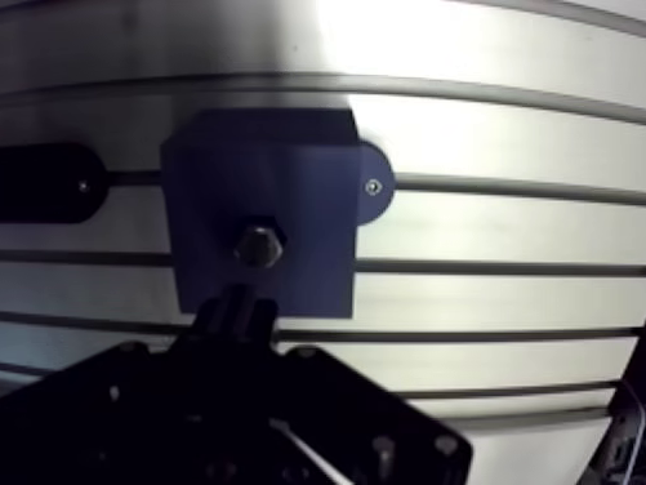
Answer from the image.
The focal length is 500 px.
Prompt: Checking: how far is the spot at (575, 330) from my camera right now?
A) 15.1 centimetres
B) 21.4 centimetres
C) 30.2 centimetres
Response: C

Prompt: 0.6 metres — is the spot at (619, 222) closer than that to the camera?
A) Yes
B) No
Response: A

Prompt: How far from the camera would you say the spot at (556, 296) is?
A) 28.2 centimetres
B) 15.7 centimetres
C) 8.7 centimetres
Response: A

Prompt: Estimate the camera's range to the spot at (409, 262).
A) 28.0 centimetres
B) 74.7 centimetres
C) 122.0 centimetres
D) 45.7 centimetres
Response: A

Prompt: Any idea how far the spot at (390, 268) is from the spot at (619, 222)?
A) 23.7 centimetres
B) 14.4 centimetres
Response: B

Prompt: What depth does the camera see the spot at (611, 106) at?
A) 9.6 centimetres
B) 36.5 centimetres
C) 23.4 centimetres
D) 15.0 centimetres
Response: C

